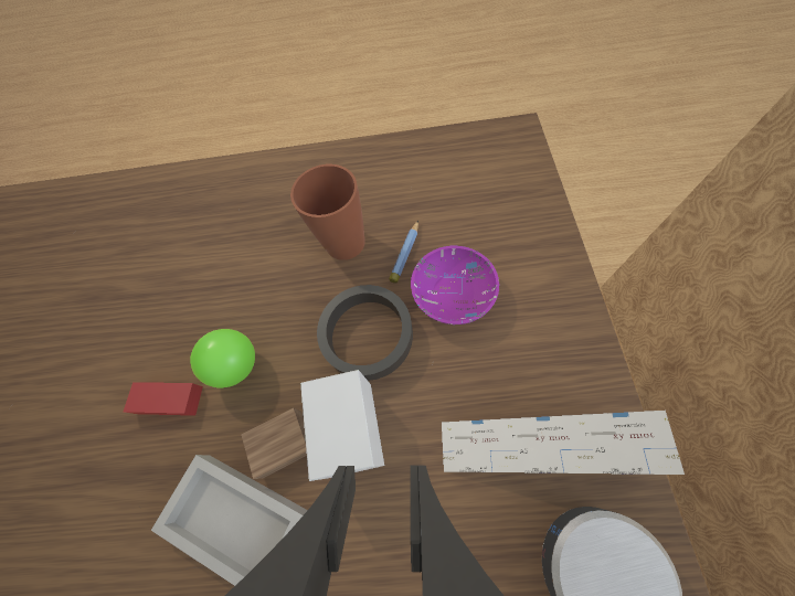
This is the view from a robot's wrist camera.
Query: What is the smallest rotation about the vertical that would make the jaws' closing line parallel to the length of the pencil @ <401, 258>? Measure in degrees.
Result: 69
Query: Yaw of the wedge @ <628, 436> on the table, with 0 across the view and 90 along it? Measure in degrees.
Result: 0
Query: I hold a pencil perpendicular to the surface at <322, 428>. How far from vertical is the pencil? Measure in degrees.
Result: 0
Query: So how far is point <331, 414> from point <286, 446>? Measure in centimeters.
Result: 7
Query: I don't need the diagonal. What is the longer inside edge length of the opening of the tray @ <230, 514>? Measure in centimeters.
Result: 10
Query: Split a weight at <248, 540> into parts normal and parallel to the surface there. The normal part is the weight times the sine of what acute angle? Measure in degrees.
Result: 90
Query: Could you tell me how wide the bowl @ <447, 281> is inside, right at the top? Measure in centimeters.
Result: 8
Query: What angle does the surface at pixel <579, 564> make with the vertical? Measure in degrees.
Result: 90
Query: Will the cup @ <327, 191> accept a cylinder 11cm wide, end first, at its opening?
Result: No
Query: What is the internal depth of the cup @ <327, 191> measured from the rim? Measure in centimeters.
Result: 9
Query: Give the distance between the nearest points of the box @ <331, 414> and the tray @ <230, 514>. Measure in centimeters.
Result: 3
